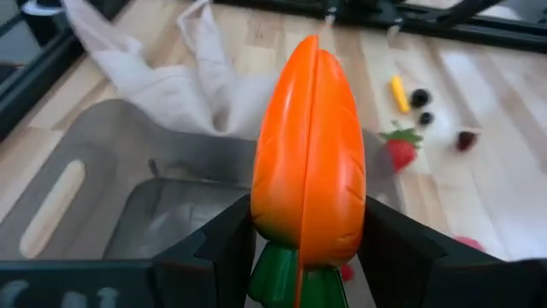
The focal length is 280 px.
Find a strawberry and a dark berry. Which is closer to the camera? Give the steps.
Strawberry: at (403, 140), depth ≈ 26.4 cm
Dark berry: at (420, 97), depth ≈ 33.7 cm
Comparison: 26.4 < 33.7
Answer: strawberry
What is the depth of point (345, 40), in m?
0.42
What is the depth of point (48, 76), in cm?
28.3
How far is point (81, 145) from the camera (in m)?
0.17
